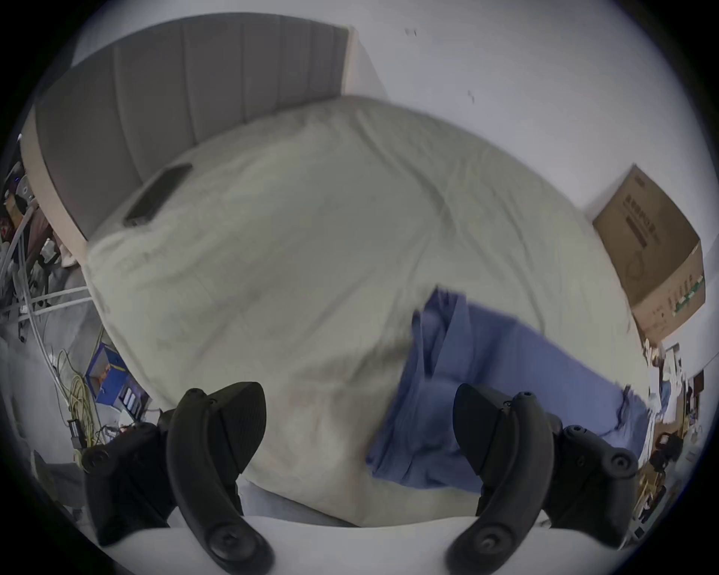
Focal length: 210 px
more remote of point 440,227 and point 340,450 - Point 440,227.
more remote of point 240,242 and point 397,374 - Point 240,242.
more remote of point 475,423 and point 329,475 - Point 329,475.
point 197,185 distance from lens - 0.252 metres.
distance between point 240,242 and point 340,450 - 0.221 metres.
